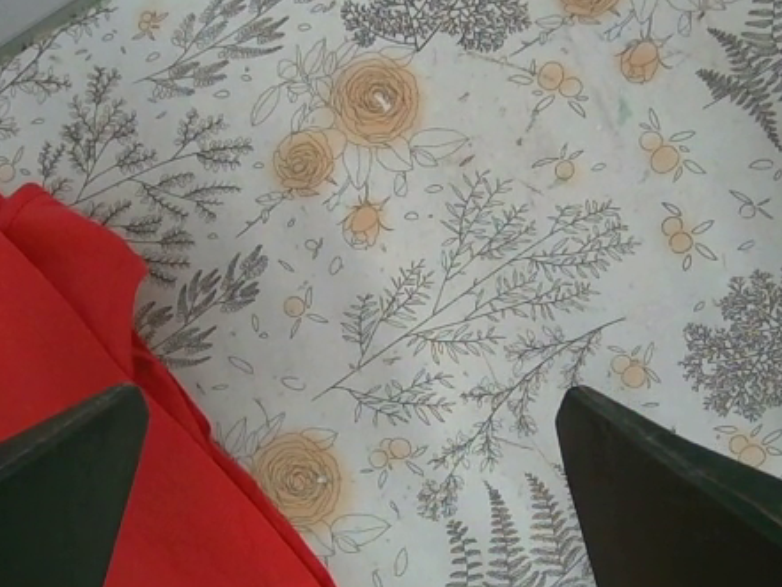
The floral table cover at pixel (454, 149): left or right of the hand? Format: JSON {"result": "right"}
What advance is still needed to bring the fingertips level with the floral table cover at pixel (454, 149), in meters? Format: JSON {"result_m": 0.167}
